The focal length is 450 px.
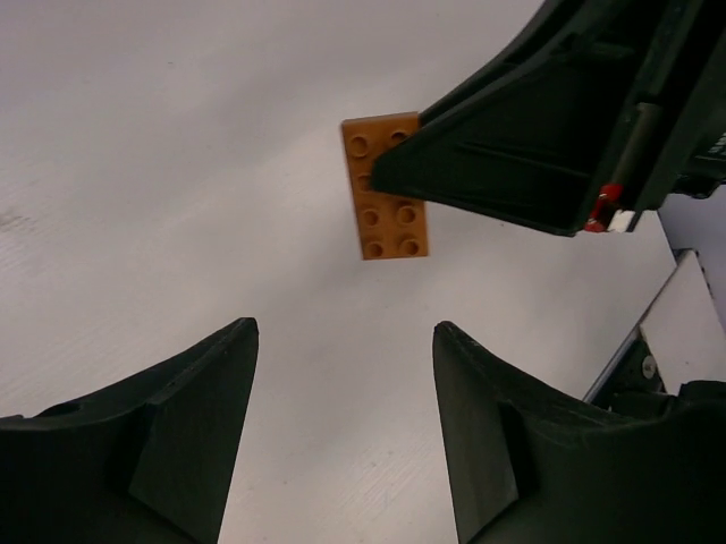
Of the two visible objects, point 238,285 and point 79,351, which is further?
point 238,285

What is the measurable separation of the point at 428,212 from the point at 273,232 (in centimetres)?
14.7

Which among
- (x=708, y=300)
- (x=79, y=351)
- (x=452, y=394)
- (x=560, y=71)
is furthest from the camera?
(x=708, y=300)

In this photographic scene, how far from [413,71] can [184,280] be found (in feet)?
0.88

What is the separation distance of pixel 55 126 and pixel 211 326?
15.2 cm

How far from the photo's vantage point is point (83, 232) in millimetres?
263

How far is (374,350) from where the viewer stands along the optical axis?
1.197ft

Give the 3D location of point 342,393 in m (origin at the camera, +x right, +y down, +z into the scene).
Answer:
(-0.013, 0.090, 0.348)

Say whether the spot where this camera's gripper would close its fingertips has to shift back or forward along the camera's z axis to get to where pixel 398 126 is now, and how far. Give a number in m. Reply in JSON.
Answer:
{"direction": "forward", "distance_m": 0.024}

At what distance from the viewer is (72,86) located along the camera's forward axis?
263 millimetres

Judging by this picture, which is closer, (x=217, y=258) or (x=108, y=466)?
(x=108, y=466)

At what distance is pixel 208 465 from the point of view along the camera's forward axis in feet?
0.34

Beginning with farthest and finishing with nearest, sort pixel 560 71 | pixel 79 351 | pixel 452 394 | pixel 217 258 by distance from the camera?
pixel 217 258, pixel 79 351, pixel 560 71, pixel 452 394

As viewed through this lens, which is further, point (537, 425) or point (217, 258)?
point (217, 258)

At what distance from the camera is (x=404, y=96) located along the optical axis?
388mm

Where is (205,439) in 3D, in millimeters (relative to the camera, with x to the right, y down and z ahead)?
(-35, 37, 102)

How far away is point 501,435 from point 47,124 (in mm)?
298

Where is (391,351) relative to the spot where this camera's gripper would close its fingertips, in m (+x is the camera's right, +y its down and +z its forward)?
(0.033, 0.044, 0.223)

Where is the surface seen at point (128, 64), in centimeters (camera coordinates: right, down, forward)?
(-14.6, -13.6, 27.8)

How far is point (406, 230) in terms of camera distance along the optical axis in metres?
0.20

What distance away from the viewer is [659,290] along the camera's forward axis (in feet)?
1.96

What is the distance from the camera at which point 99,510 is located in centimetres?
6.4

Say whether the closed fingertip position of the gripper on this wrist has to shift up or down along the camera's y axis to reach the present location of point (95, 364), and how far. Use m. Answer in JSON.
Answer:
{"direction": "down", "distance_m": 0.035}

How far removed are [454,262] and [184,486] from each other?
349 mm

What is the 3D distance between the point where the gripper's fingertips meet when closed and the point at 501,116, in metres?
0.10

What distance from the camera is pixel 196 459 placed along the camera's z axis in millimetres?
97

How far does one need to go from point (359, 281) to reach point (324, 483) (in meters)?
0.16
